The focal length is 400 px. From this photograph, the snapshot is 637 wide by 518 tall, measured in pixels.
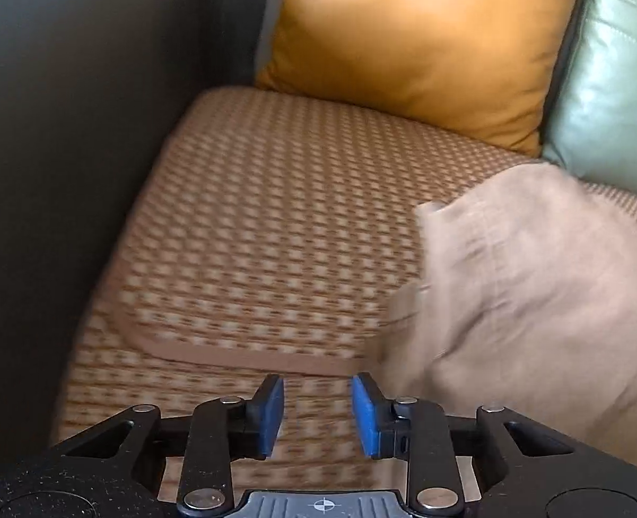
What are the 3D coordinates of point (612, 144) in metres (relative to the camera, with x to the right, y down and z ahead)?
(0.457, -0.188, 0.474)

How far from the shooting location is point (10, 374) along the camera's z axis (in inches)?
7.03

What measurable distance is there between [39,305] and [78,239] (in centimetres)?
6.4

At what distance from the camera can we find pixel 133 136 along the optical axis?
1.094ft

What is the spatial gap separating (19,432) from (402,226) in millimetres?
340

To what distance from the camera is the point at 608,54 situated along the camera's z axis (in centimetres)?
39.8

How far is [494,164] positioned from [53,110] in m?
0.486

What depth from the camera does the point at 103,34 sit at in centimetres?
26.3

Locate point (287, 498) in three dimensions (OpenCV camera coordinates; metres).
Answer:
(-0.005, 0.041, 0.058)

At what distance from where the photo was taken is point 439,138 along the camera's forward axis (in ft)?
1.611

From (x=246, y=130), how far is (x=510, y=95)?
0.344m

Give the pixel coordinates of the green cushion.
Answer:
(633, 87)

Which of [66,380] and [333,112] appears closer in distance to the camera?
[66,380]

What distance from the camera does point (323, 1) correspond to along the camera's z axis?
0.442 metres

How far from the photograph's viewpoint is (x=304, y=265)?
296mm

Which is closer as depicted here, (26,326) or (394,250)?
(26,326)

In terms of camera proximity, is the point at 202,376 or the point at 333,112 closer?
the point at 202,376

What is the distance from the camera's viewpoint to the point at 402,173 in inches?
16.04

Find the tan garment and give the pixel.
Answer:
(565, 300)

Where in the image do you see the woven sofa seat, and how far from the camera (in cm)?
(263, 225), 31.7 cm
